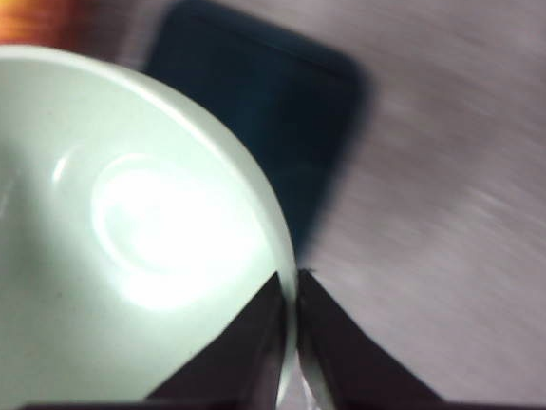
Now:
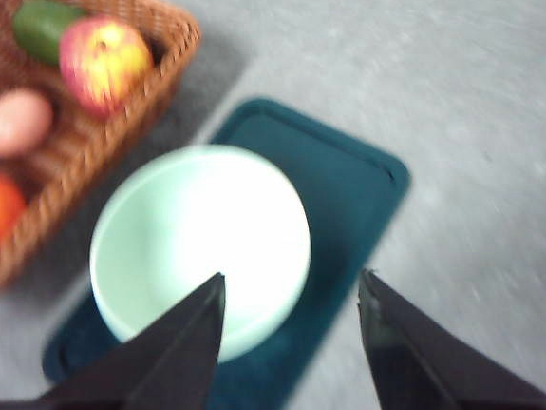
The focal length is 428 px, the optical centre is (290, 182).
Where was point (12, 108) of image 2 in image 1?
out of view
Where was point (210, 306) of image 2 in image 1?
on the gripper
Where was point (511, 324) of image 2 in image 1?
[485, 250]
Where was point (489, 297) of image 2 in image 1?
[463, 221]
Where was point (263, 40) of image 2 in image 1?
out of view
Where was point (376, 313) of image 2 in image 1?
on the gripper
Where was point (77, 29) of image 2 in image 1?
out of view
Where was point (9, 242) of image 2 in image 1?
out of view
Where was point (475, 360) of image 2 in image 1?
on the gripper
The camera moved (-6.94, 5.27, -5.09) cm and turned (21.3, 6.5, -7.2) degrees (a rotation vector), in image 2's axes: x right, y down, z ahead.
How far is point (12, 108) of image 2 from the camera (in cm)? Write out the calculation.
In image 1: out of view, so can't triangulate
Depth by eye ≈ 34.3 cm
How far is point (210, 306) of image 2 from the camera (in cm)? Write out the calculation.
In image 1: it moves with the camera, so can't triangulate
Depth by eye ≈ 10.4 cm
